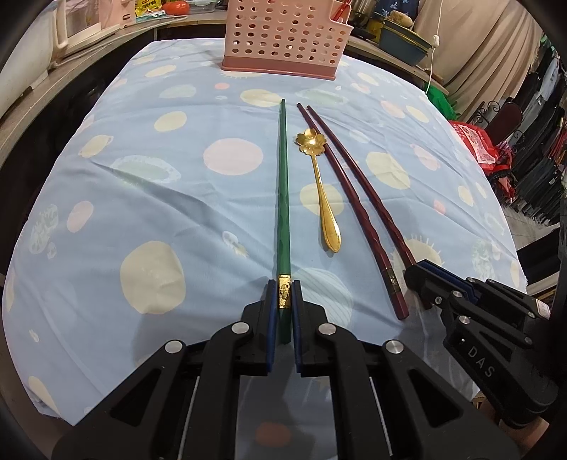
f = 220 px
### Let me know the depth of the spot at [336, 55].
25.5 cm from the camera.

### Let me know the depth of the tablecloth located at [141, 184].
13.9 cm from the camera.

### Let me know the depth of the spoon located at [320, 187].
16.8 cm from the camera.

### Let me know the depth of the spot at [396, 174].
19.9 cm from the camera.

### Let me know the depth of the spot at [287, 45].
22.8 cm from the camera.

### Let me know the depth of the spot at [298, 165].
17.6 cm from the camera.

